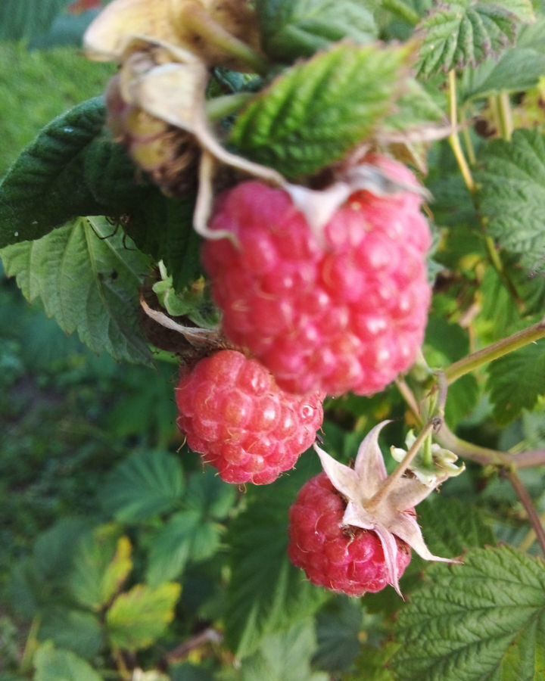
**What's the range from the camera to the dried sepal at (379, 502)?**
~12.2 cm

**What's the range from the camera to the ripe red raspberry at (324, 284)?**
~8.6 cm

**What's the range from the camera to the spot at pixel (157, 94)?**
~8.4 cm

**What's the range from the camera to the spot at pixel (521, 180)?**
~15.7 cm

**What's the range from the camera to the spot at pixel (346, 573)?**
~12.1 cm

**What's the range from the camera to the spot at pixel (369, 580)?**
~12.1 cm

